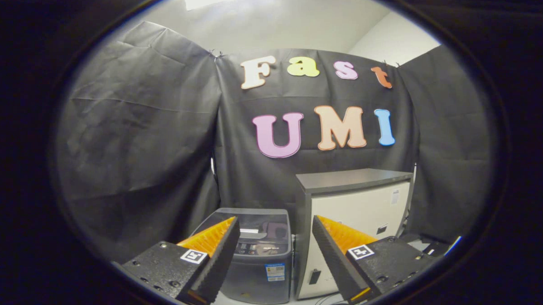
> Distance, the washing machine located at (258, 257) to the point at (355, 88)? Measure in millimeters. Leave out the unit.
1083
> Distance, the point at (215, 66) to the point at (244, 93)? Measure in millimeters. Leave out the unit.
381
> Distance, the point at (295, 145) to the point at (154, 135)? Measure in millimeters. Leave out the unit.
667
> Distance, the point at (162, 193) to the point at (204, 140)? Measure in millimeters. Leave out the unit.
388
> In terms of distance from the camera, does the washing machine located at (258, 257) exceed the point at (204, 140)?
No
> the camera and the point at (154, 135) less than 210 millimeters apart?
No
